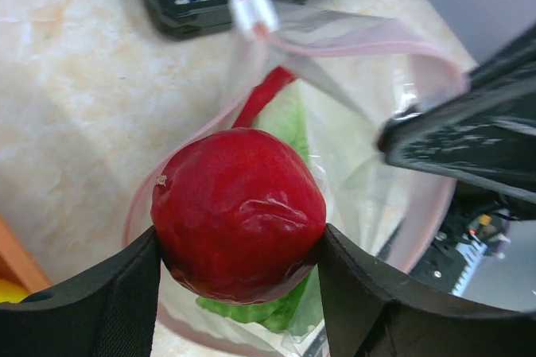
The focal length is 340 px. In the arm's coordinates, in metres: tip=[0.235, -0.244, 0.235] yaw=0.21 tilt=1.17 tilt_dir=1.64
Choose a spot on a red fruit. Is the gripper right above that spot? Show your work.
Red fruit: pixel (238, 209)
Spot straight below the gripper: (243, 232)
Offset right in the picture ≈ -0.014 m
Offset up in the picture ≈ 0.002 m
Picture right, in the arm's axes = (cos(yaw), sin(yaw)) = (cos(0.21), sin(0.21)) = (0.978, 0.208)
Picture up, in the arm's axes = (-sin(yaw), cos(yaw)) = (-0.208, 0.978)
Move = offset right × picture right + offset up × picture up = -0.014 × (0.978, 0.208) + 0.002 × (-0.208, 0.978) = (-0.014, -0.001) m
Target = tip + move = (0.235, -0.244) + (-0.014, -0.001) = (0.221, -0.245) m
Length of the move = √((-0.014)² + (-0.001)²) = 0.014 m
Lined up (within 0.02 m)? 0.014 < 0.02, so yes
